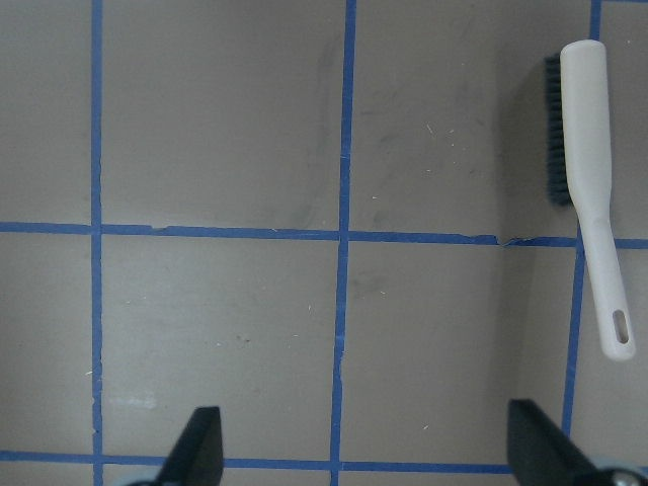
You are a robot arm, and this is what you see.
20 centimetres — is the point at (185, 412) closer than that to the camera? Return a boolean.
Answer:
False
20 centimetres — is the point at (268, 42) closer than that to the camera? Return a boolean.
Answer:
False
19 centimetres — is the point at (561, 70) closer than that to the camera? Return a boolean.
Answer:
False
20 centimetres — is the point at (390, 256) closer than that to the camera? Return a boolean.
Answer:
False
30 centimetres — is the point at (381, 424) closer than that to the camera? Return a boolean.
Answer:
False
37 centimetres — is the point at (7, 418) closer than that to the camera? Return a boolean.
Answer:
False
